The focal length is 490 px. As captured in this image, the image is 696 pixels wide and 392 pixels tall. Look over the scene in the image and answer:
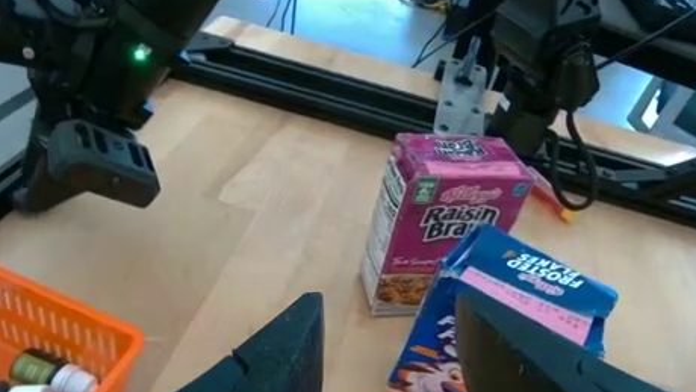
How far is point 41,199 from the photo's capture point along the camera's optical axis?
319 mm

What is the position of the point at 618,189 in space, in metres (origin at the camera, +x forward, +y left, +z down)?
(0.479, -0.263, -0.006)

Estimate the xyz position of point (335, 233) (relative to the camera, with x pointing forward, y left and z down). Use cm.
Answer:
(38.3, 1.0, 3.0)

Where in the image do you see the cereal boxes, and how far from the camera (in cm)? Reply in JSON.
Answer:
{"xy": [436, 218], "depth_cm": 27.8}

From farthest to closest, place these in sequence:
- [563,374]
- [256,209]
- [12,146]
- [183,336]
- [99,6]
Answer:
[12,146]
[256,209]
[183,336]
[99,6]
[563,374]

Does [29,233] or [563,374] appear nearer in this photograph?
[563,374]

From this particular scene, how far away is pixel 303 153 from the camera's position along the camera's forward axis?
45.7 centimetres

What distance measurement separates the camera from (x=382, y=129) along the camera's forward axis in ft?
1.63

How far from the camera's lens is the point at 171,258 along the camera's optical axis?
0.34m

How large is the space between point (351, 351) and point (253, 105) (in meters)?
0.29

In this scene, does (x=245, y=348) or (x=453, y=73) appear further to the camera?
(x=453, y=73)

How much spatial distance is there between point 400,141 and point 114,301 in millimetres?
202

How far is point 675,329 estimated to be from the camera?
37.3cm

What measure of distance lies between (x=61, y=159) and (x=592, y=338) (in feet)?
0.84

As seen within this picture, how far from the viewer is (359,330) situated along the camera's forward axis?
1.042ft

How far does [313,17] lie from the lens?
9.511ft

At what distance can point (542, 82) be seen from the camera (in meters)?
0.44

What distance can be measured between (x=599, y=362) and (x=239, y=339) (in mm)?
257
